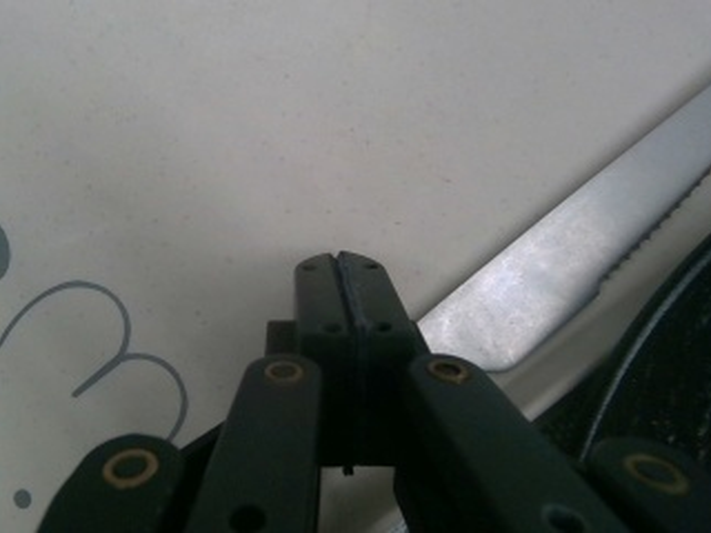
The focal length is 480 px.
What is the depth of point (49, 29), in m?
0.122
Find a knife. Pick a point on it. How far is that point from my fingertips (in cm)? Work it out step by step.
Where the fingertips would meet: pixel (328, 294), depth ≈ 11.2 cm
Knife: pixel (521, 296), depth ≈ 10.8 cm
Ahead = object depth - fingertip depth = 10.8 - 11.2 = -0.4 cm
Right of the fingertips ≈ 4.3 cm
Down from the fingertips ≈ 0.0 cm
Total distance = √(ahead² + right² + down²) = √((-0.4)² + 4.3² + 0.0²) = 4.3 cm
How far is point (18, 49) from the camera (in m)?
0.122
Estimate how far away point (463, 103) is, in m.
0.113
